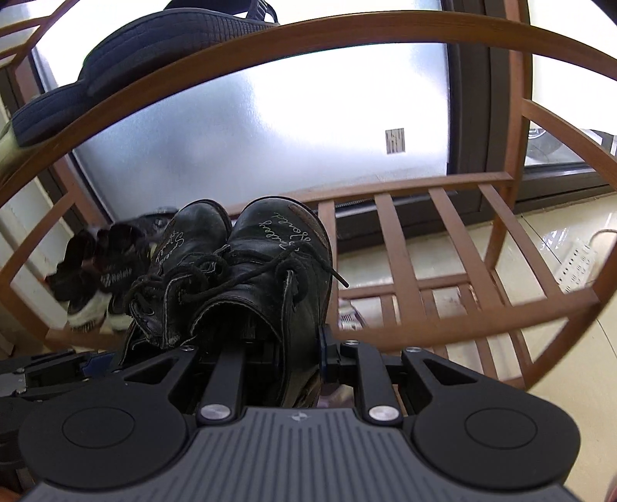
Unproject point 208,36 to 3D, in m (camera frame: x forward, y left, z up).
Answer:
(0.083, 0.038, 0.087)

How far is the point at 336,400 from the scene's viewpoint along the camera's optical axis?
30.1 cm

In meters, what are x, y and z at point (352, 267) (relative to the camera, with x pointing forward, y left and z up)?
(0.598, -0.098, -0.016)

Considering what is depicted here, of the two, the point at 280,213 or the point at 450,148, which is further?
the point at 450,148

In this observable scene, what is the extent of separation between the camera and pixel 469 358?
372 mm

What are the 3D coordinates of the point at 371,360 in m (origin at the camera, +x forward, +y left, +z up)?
(0.084, -0.020, -0.031)

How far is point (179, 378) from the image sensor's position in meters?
0.07

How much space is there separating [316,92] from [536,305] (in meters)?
0.44

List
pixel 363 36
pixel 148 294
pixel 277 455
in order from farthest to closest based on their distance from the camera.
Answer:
pixel 148 294 → pixel 363 36 → pixel 277 455

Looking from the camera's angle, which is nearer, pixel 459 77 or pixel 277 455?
pixel 277 455

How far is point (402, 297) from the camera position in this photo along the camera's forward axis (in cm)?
23.0

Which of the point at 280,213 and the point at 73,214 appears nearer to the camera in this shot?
the point at 280,213

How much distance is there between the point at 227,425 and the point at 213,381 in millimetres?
17

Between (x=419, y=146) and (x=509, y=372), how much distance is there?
445 millimetres

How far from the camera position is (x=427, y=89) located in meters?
0.42

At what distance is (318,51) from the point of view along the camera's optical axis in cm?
7.1

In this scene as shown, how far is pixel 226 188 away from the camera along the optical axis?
1.780 feet

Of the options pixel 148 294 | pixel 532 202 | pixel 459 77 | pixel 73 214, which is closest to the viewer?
pixel 148 294

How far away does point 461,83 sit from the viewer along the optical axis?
38.6 cm

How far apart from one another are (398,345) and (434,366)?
0.12 metres

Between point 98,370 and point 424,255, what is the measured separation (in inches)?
23.26

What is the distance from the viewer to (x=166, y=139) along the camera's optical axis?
17.70 inches

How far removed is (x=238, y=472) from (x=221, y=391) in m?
0.03
